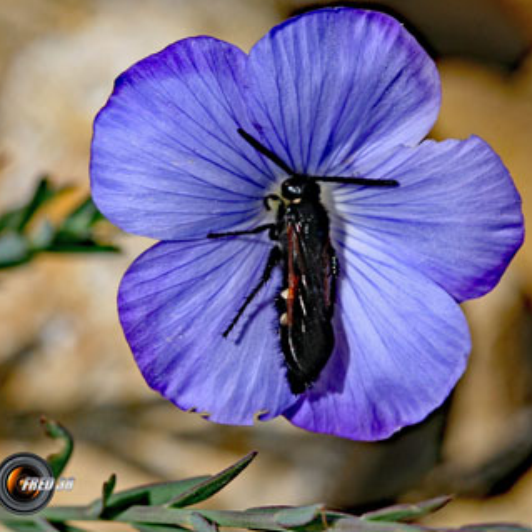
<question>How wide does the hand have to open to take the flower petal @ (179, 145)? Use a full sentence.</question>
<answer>The breadth of the flower petal @ (179, 145) is about 13 mm.</answer>
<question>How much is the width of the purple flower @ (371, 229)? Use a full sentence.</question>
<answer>In reality, the purple flower @ (371, 229) is 29 mm wide.</answer>
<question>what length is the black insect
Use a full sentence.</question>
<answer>At its longest, the black insect measures roughly 14 mm.</answer>
